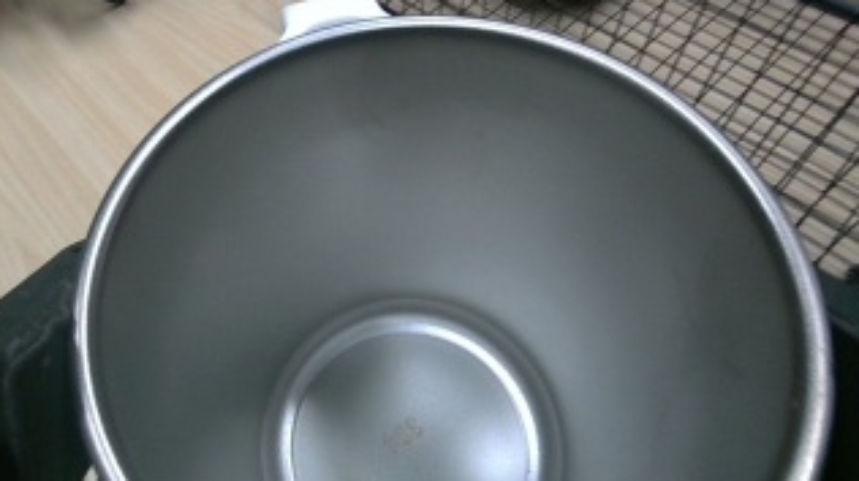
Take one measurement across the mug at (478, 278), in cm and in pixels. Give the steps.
Real span ≈ 8.4 cm
Edge pixels: (80, 278), (816, 278)
Apparent span = 816 − 80 = 736 px
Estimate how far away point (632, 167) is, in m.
0.084
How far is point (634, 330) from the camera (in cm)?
8.8
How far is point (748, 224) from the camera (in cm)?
7.2
